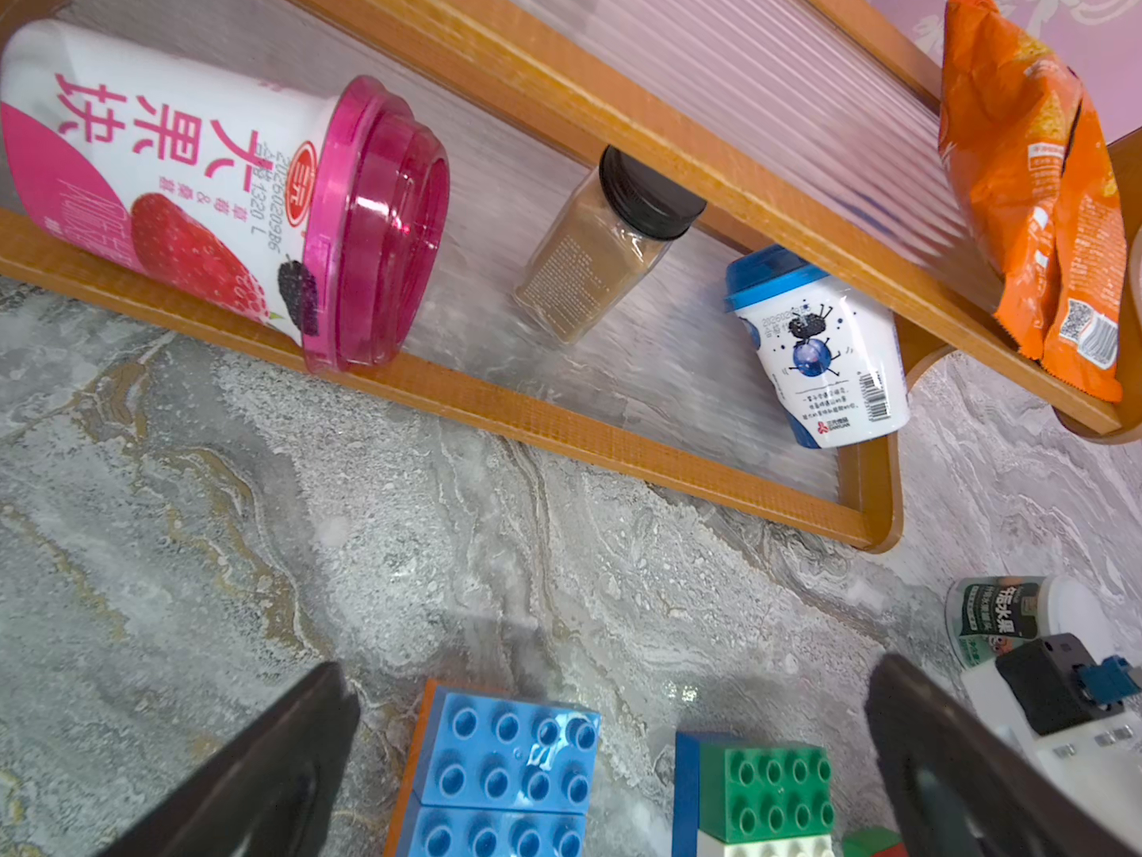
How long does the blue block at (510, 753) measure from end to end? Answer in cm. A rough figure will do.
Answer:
It comes to about 7 cm.
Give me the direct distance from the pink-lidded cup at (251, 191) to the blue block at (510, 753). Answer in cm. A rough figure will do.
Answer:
My estimate is 20 cm.
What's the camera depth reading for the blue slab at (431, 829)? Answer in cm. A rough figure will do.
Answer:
Roughly 17 cm from the viewpoint.
